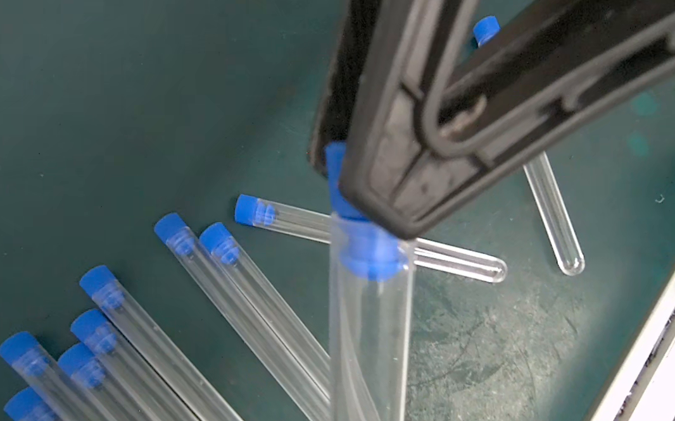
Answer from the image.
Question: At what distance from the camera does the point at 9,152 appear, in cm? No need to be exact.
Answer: 25 cm

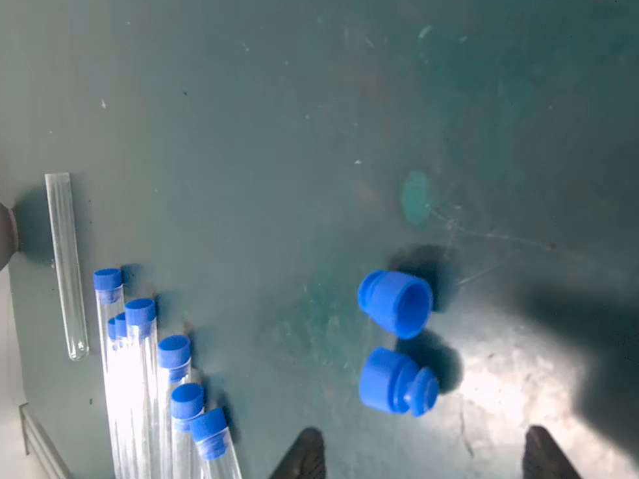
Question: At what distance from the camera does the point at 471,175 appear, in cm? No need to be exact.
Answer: 11 cm

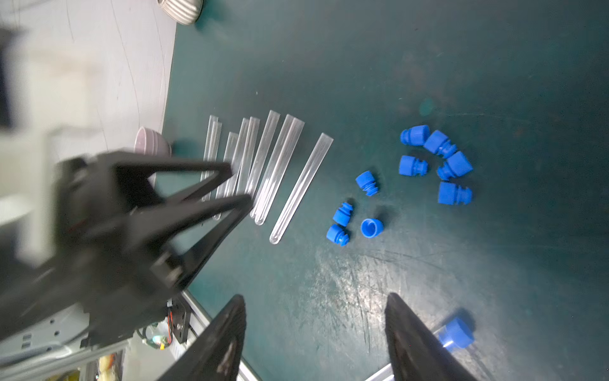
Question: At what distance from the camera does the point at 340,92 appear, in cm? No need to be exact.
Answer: 25 cm

